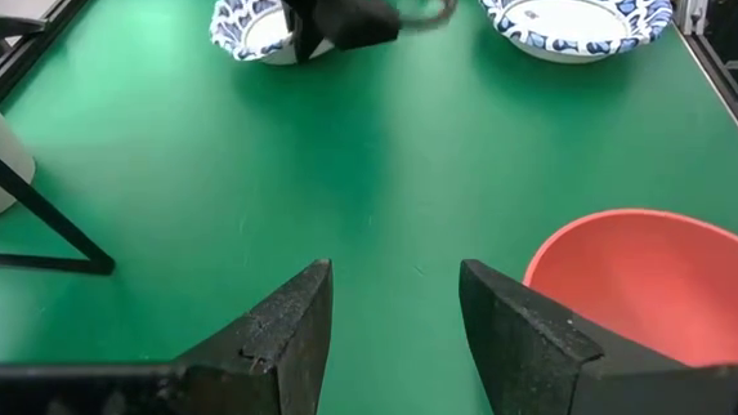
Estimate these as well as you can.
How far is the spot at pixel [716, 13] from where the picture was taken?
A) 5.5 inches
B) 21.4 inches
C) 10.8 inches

B) 21.4 inches

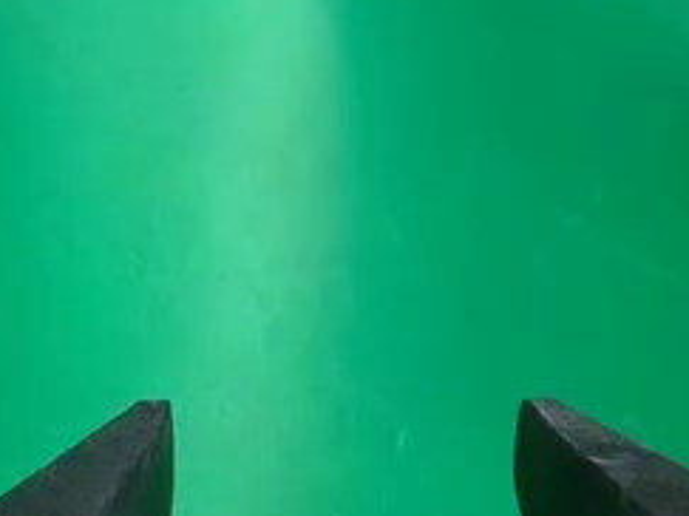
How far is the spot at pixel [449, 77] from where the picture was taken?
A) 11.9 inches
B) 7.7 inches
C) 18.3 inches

C) 18.3 inches

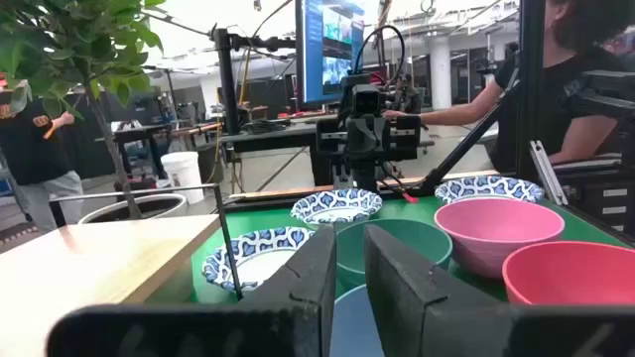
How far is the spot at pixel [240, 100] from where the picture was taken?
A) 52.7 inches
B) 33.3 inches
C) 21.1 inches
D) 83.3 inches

A) 52.7 inches

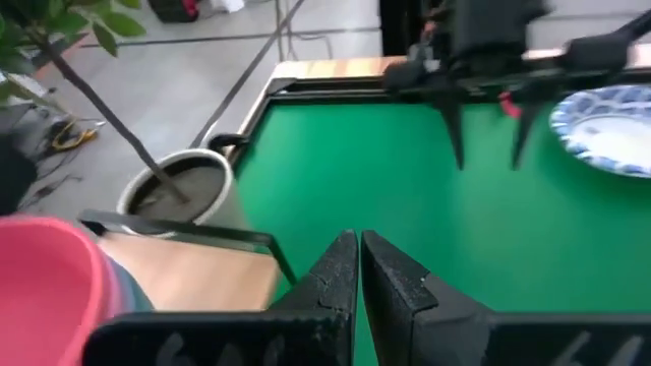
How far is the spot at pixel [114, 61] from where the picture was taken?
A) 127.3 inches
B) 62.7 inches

A) 127.3 inches

